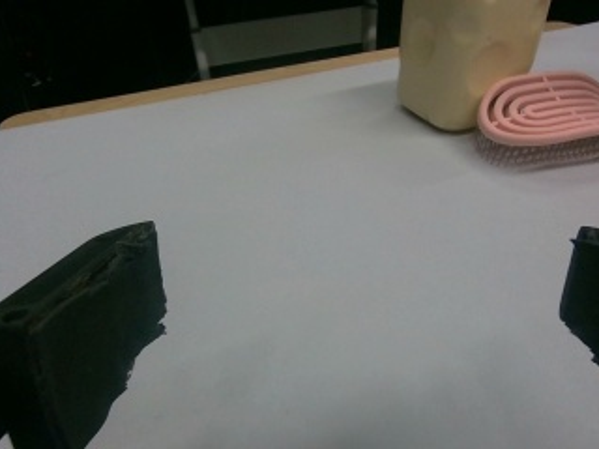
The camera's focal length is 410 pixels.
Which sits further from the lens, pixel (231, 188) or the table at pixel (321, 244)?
pixel (231, 188)
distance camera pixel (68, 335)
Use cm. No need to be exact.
6
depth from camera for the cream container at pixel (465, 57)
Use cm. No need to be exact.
27
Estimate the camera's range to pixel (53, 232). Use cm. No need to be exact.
25
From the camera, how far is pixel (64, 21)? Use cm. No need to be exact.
152
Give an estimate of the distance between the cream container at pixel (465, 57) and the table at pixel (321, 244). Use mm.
168
